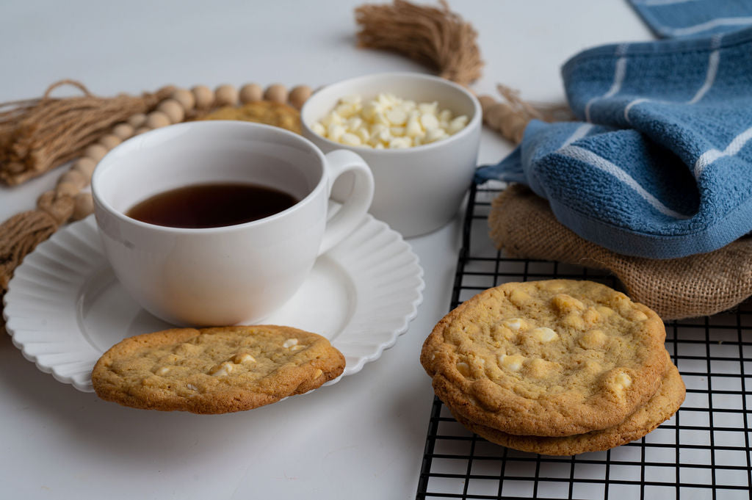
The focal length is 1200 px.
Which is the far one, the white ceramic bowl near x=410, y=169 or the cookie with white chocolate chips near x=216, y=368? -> the white ceramic bowl
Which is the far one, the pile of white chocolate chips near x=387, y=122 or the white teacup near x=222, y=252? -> the pile of white chocolate chips
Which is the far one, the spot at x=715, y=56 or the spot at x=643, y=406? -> the spot at x=715, y=56
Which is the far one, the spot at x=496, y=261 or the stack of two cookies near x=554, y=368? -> the spot at x=496, y=261
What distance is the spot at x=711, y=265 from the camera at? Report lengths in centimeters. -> 51.0 cm
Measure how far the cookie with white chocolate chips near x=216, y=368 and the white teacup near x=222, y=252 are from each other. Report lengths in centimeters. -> 4.7 cm
